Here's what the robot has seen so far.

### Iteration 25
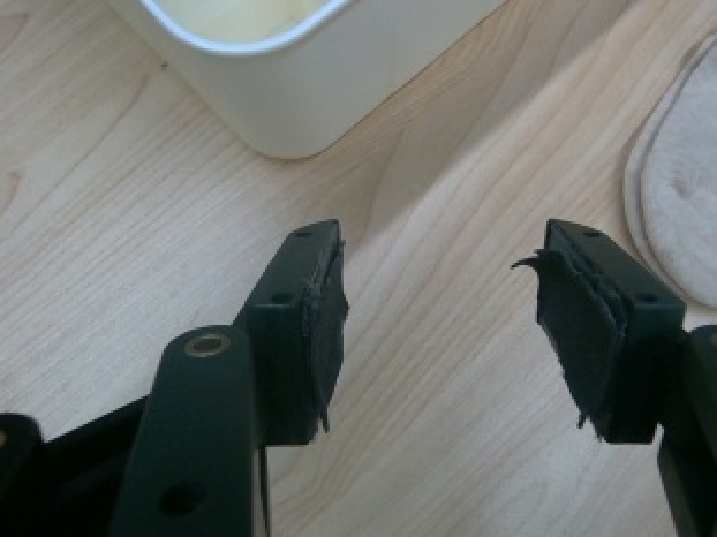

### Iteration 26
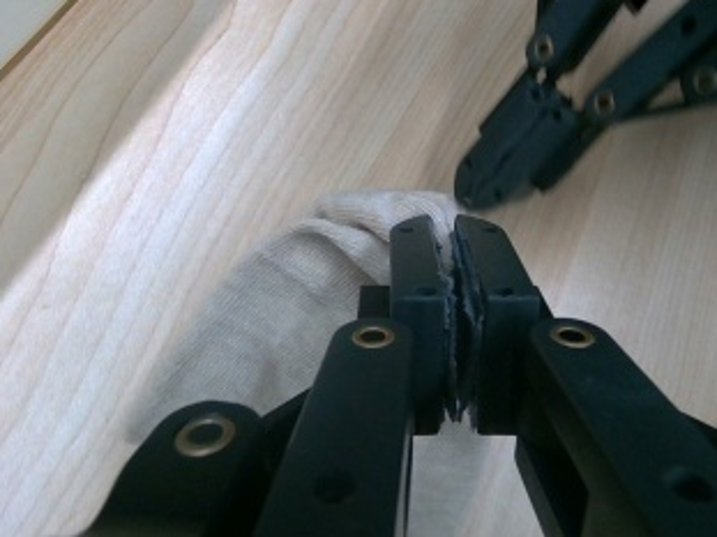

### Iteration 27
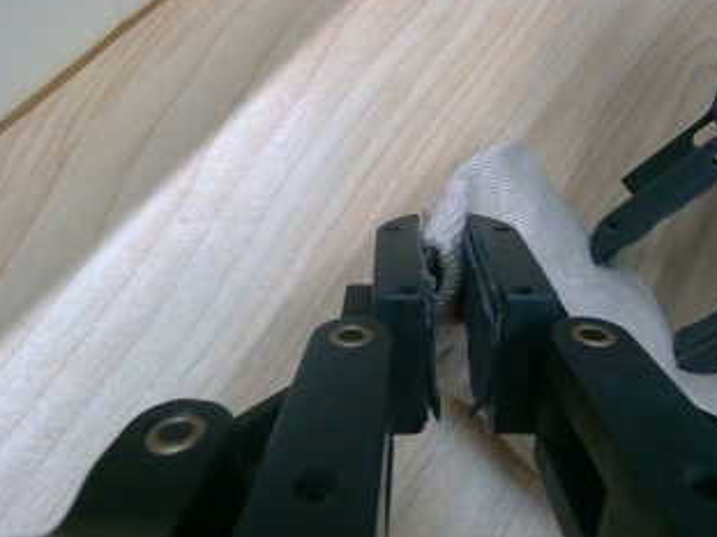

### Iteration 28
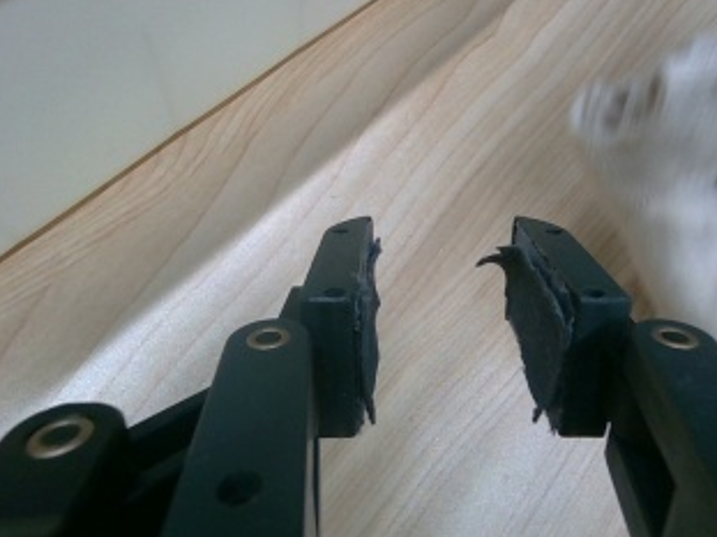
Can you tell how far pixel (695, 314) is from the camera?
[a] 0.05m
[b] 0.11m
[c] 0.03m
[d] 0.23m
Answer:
[b]
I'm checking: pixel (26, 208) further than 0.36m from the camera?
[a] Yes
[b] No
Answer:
[b]
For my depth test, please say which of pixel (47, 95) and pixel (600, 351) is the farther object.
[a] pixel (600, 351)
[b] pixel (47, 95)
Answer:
[b]
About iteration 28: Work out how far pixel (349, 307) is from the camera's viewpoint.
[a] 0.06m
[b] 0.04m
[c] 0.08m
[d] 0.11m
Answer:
[c]
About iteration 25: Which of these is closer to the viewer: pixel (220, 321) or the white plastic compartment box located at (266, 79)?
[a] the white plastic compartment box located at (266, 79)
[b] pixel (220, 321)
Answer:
[a]
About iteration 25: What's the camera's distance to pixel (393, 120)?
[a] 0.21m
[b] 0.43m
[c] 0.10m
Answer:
[a]
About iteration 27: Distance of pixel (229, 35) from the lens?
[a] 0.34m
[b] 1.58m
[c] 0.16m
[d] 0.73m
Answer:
[c]
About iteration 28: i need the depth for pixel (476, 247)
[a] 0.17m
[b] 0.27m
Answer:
[a]
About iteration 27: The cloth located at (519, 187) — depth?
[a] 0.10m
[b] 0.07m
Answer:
[a]
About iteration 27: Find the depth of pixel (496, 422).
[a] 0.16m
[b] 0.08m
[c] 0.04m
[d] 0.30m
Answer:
[b]
